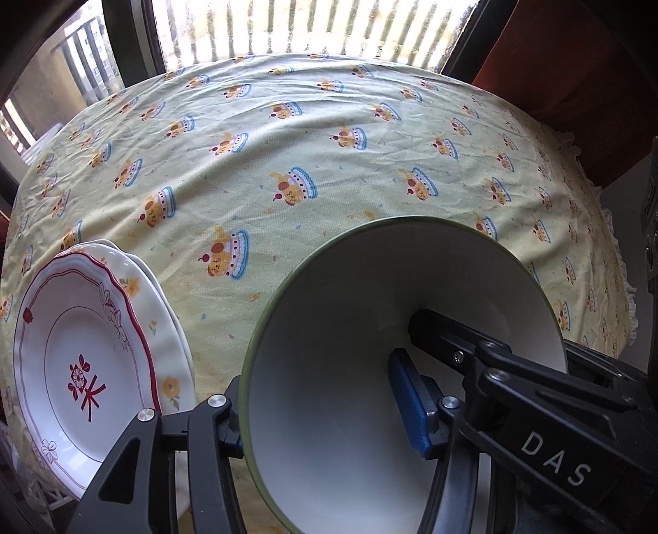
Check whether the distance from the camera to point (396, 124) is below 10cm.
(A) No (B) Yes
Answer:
A
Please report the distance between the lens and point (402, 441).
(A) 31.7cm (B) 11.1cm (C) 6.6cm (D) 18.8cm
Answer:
B
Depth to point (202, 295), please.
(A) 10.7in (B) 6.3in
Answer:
B
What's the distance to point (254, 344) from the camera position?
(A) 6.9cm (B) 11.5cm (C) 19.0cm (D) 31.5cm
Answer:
A
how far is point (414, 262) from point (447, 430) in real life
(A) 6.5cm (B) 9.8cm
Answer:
A
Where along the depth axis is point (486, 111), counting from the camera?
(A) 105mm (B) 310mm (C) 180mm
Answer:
B
